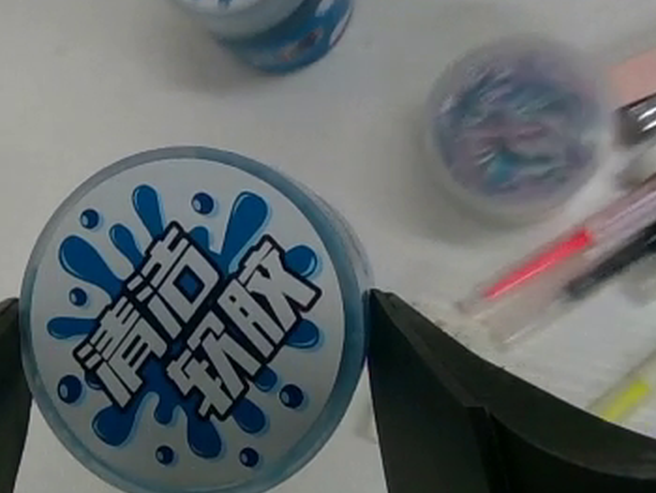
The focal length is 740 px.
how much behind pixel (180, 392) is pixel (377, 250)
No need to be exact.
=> Depth difference is 0.18m.
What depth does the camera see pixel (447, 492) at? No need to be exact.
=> About 0.10m from the camera.
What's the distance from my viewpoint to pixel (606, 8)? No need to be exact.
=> It's about 0.30m away.
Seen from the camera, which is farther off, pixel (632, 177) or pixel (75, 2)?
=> Pixel (75, 2) is further.
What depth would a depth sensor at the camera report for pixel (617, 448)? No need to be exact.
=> About 0.08m.
